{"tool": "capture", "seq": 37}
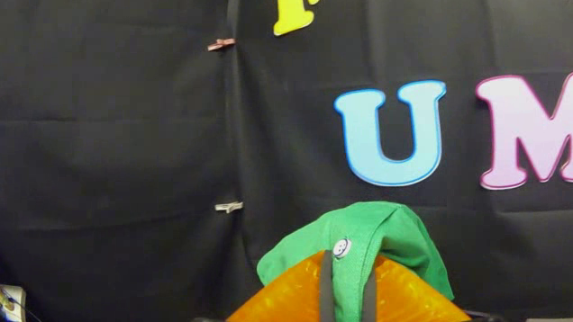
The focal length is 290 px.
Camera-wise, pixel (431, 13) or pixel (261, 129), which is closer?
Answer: Pixel (431, 13).
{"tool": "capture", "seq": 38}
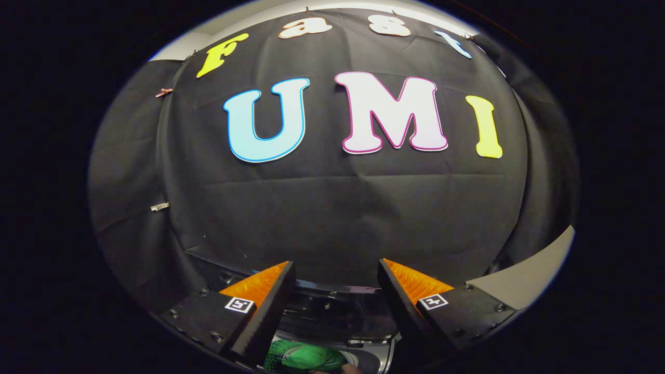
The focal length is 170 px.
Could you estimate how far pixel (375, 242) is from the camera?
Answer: 21.6 in.
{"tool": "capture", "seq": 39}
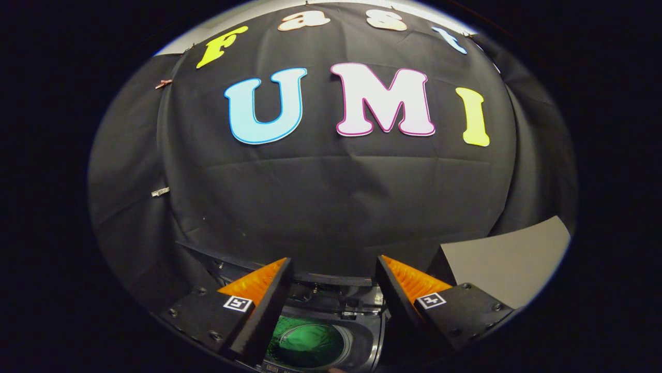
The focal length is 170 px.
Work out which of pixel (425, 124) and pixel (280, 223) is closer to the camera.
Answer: Pixel (425, 124).
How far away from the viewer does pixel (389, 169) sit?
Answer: 21.8 in.
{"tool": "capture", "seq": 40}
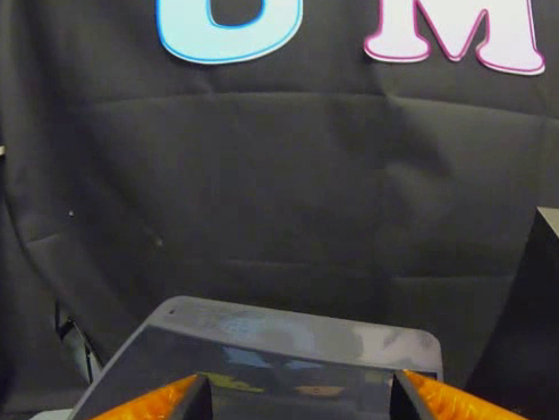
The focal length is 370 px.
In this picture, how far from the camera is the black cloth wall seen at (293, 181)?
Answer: 27.7 in.
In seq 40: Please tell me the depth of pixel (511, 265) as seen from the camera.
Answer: 26.8 in.
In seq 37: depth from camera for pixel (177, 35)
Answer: 41.1 in.
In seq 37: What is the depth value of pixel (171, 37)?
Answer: 40.5 in.
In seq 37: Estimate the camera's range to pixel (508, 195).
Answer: 22.8 in.
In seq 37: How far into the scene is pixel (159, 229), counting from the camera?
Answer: 38.5 in.
